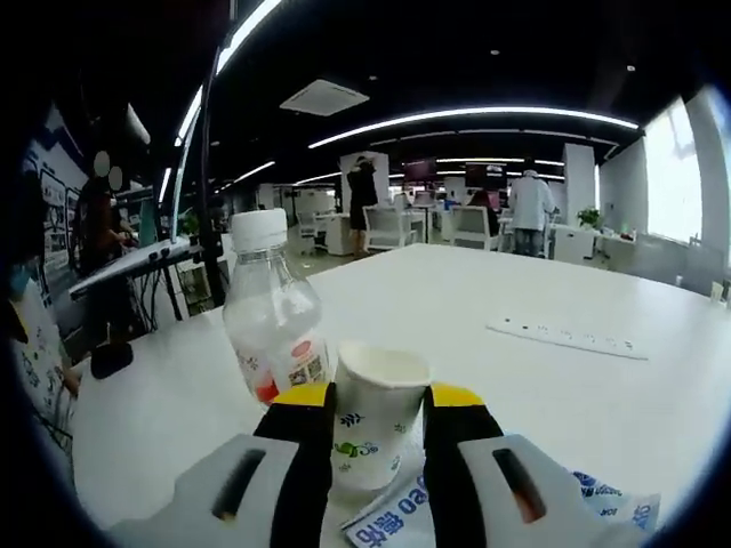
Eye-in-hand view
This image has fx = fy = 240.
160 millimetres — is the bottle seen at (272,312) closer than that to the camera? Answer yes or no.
Yes
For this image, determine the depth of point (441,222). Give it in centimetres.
About 514.7 centimetres
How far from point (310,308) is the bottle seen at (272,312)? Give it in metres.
About 0.022 metres
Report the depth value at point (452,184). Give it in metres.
About 4.868 metres
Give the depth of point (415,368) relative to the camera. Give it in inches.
About 4.3 inches
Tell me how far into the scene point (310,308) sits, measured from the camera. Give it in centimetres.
About 12.9 centimetres
